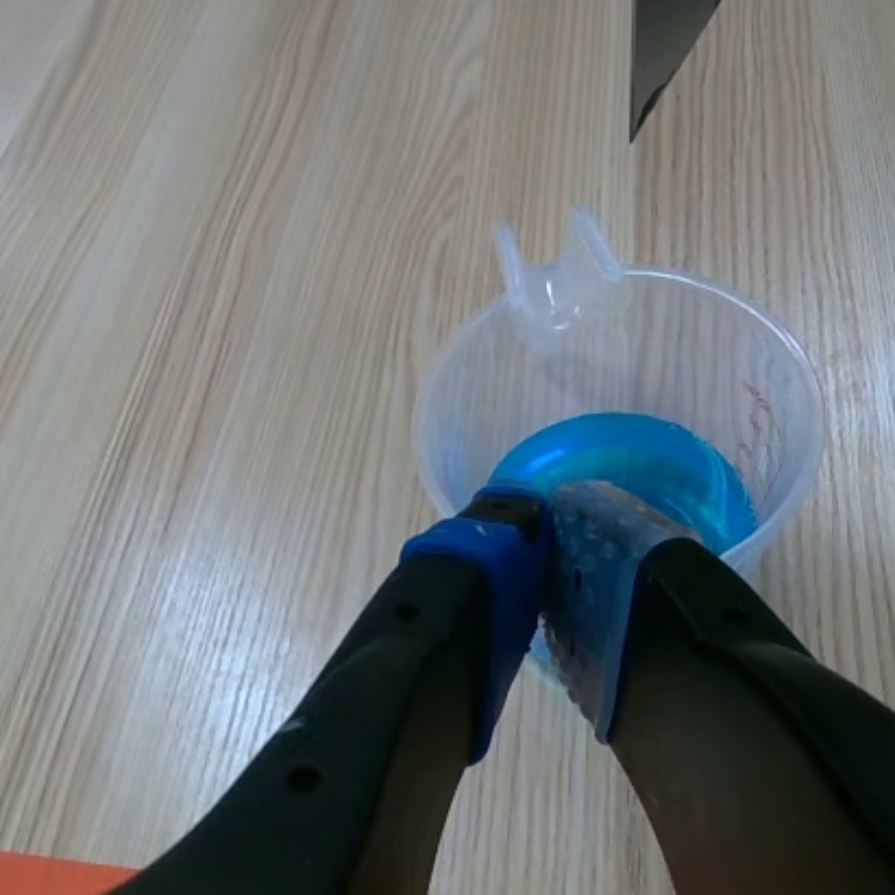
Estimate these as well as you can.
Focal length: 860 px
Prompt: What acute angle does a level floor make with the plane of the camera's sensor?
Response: 37°

